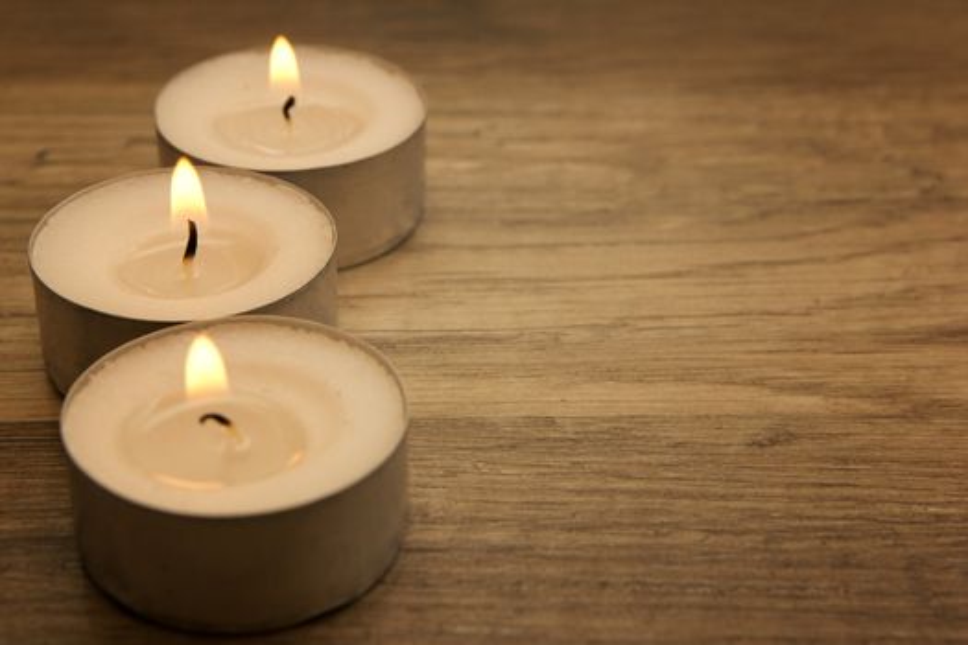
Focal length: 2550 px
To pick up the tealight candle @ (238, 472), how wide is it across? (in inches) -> ~1.4 in.
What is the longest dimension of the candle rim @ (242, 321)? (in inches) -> ~1.6 in.
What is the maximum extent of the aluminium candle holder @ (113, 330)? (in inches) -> ~1.4 in.
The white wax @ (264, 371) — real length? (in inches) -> ~1.5 in.
